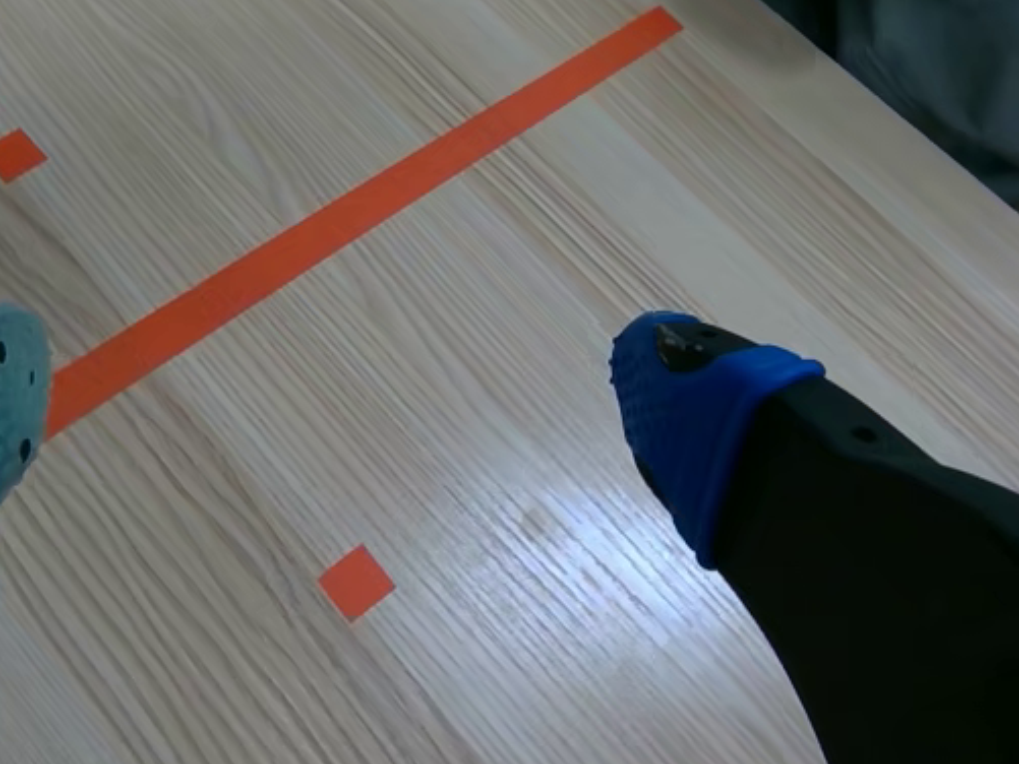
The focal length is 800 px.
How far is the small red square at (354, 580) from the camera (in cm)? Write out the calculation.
True span ~ 1.9 cm
Edges: (338, 560), (373, 605)
Span in the image = sqrt((373 - 338)**2 + (605 - 560)**2) = 57 px
Distance = focal length * true span / span in the image = 800 * 1.9 / 57 = 26.7 cm
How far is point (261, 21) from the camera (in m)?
0.387
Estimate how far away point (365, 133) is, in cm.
36.9
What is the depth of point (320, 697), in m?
0.258
